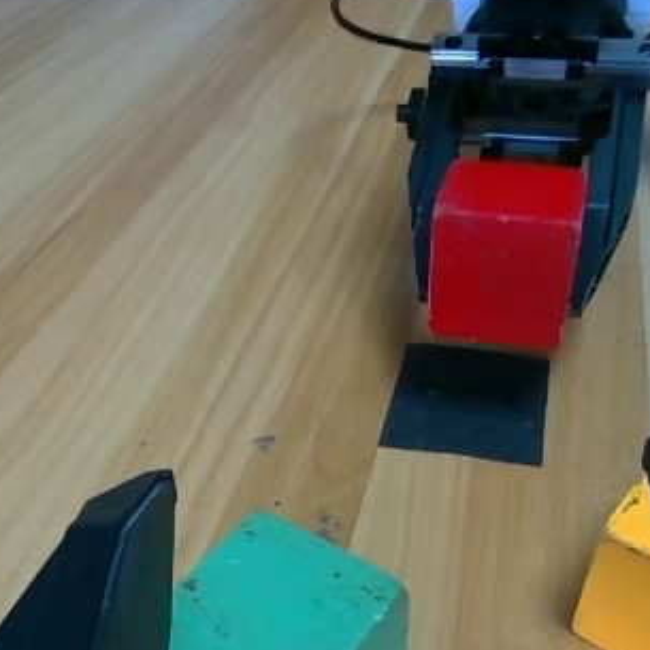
Operator: The red block @ column 506, row 216 is the target. Which way does the yellow block @ column 629, row 614 have to move in the image to reach it, right or left?
Robot: left
Operator: Which way in the image, up or down, should the robot move the red block @ column 506, row 216 to put it at the green block @ column 288, row 625?
Robot: down
Operator: The yellow block @ column 629, row 614 stays where it is. Does the green block @ column 288, row 625 need to be moved left or right to reach it?
Robot: right
Operator: With the gripper camera view in mind, would the red block @ column 506, row 216 be narrower than 2 centimetres?
Robot: no
Operator: Which way does the yellow block @ column 629, row 614 have to go in the picture to reach the red block @ column 506, row 216? Up or down?
Robot: up
